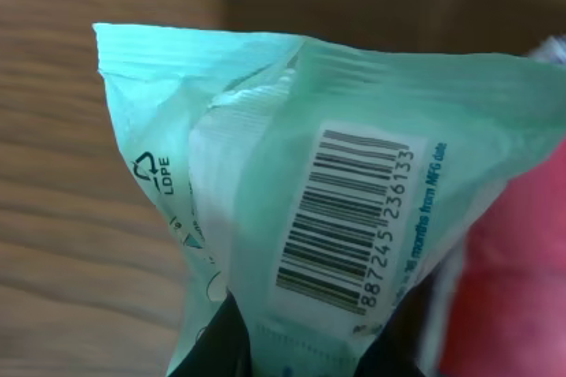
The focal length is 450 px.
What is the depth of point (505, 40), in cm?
15.4
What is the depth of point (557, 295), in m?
0.13
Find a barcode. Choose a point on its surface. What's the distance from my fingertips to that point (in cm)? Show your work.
Where the fingertips would meet: pixel (285, 303), depth: about 9.5 cm
Barcode: pixel (352, 187), depth: about 7.3 cm
Ahead = object depth - fingertip depth = 7.3 - 9.5 = -2.2 cm
Right of the fingertips: about 1.1 cm
Down from the fingertips: about -2.7 cm
Straight-line distance = sqrt(ahead^2 + right^2 + down^2) = sqrt((-2.2)^2 + 1.1^2 + (-2.7)^2) = 3.7 cm
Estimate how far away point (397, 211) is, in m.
0.07
